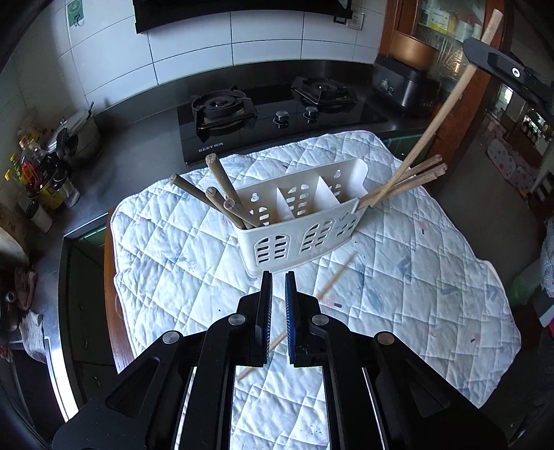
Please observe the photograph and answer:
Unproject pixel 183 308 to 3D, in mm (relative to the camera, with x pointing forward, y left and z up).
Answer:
(295, 152, -133)

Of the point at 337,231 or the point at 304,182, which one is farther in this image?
the point at 337,231

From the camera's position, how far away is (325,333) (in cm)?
7.1

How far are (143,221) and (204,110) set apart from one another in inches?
16.40

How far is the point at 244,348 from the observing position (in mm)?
68

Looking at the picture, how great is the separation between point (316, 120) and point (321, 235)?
0.511 m

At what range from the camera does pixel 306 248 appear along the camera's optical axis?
0.980ft

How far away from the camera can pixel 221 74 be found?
712 mm

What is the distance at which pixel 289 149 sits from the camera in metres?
0.502

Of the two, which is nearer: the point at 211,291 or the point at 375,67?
the point at 211,291

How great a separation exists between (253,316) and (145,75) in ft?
3.134

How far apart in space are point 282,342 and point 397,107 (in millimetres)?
968

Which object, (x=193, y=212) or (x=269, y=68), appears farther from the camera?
(x=269, y=68)

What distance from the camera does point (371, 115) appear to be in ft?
2.302

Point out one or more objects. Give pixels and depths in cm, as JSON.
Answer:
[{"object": "quilted white cloth", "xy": [180, 249], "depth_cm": 35.2}, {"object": "single thin chopstick", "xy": [332, 280], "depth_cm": 32.7}, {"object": "white slotted utensil caddy", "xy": [305, 222], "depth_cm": 23.1}]

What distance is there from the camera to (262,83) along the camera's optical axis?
81.8 cm

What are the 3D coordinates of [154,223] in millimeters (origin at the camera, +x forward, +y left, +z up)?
(381, 253, 2)

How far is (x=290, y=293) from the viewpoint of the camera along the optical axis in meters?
0.099
